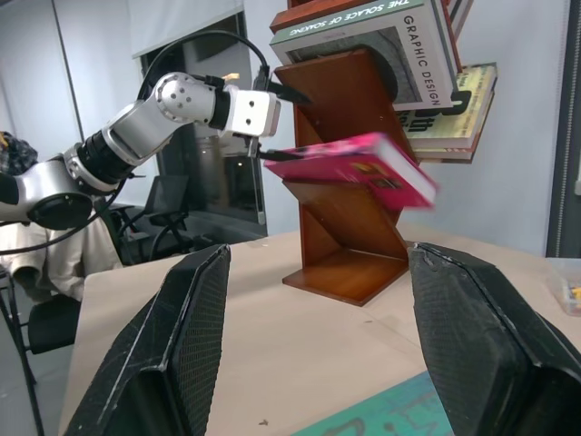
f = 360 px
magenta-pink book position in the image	[349, 168]
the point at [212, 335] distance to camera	8.1 cm.
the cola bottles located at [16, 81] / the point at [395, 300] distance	Cola bottles not visible.
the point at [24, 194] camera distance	38.8 cm.
